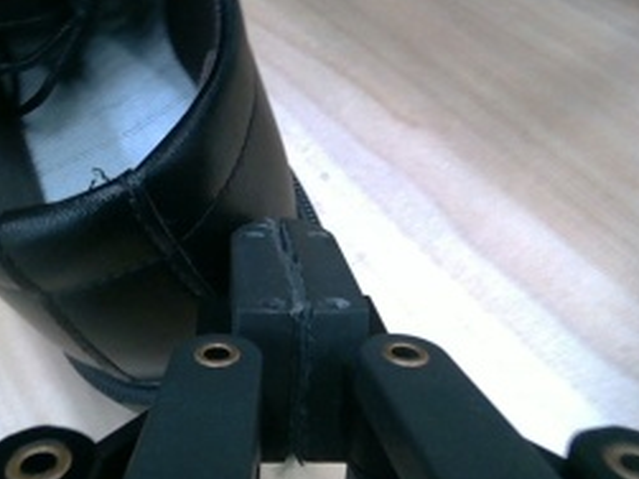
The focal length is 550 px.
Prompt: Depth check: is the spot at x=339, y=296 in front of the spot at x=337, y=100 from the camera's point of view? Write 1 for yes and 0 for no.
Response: 1

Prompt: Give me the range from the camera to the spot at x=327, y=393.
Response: 3.3 inches

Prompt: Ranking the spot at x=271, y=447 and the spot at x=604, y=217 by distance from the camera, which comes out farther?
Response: The spot at x=604, y=217

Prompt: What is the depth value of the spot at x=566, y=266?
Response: 6.7 inches

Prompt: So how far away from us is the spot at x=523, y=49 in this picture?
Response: 7.7 inches

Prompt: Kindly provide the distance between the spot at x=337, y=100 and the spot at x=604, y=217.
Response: 3.5 inches

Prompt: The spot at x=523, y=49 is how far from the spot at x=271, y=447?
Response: 6.5 inches

